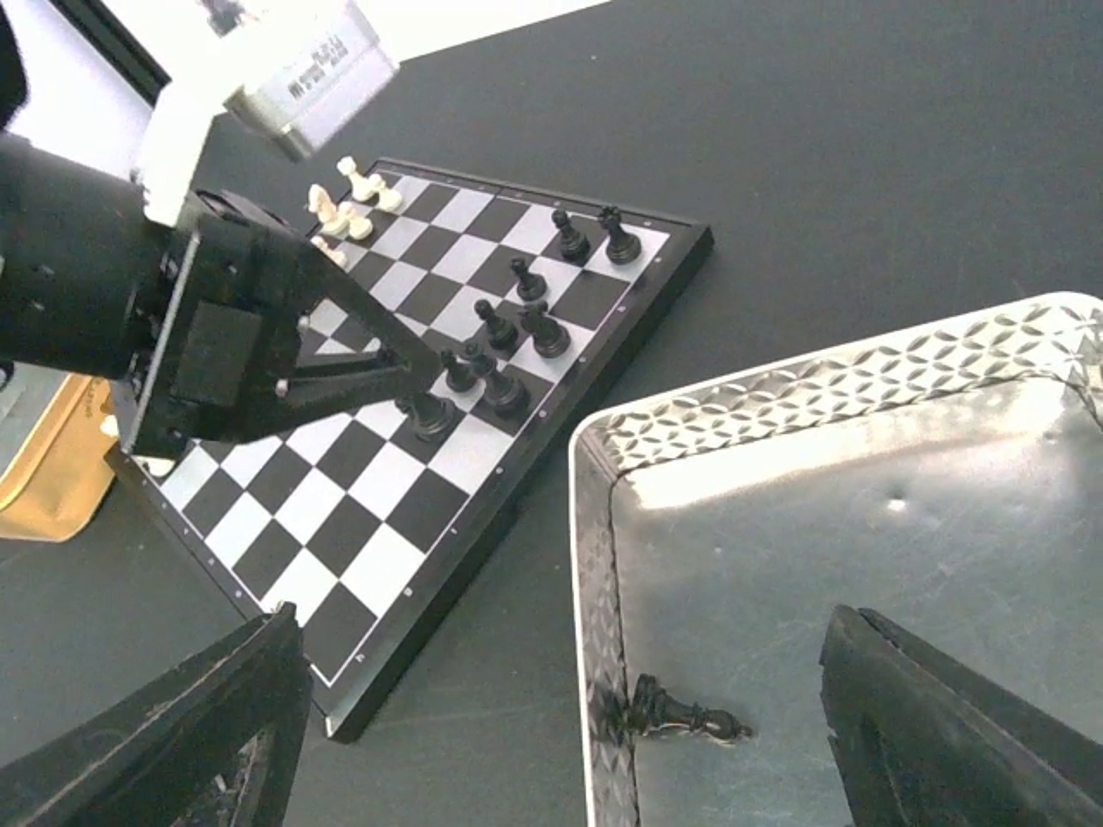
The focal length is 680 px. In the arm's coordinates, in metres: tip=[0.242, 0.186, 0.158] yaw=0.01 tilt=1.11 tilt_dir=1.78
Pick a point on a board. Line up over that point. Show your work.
Board: pixel (357, 521)
Where the gripper would land: (742, 784)
Error right in the picture ~ -0.155 m
Error up in the picture ~ 0.113 m
Picture right, in the arm's axes = (cos(yaw), sin(yaw)) = (cos(0.01), sin(0.01)) = (1.000, 0.010)
Picture up, in the arm's axes = (-sin(yaw), cos(yaw)) = (-0.010, 1.000)
Move = error right * picture right + error up * picture up = -0.155 * (1.000, 0.010) + 0.113 * (-0.010, 1.000) = (-0.156, 0.111) m
Goal = tip + move = (0.242, 0.186) + (-0.156, 0.111) = (0.086, 0.297) m
Length of the move = sqrt((-0.156)**2 + 0.111**2) = 0.191 m
Lined up to begin with (within 0.02 m)? 0.191 >= 0.02, so no
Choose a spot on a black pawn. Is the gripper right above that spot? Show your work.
Black pawn: pixel (623, 248)
Where the gripper would land: (742, 784)
Error right in the picture ~ -0.018 m
Error up in the picture ~ 0.229 m
Picture right, in the arm's axes = (cos(yaw), sin(yaw)) = (cos(0.01), sin(0.01)) = (1.000, 0.010)
Picture up, in the arm's axes = (-sin(yaw), cos(yaw)) = (-0.010, 1.000)
Move = error right * picture right + error up * picture up = -0.018 * (1.000, 0.010) + 0.229 * (-0.010, 1.000) = (-0.020, 0.229) m
Goal = tip + move = (0.242, 0.186) + (-0.020, 0.229) = (0.222, 0.415) m
Length of the move = sqrt((-0.020)**2 + 0.229**2) = 0.230 m
Lined up (within 0.02 m)? 0.230 >= 0.02, so no
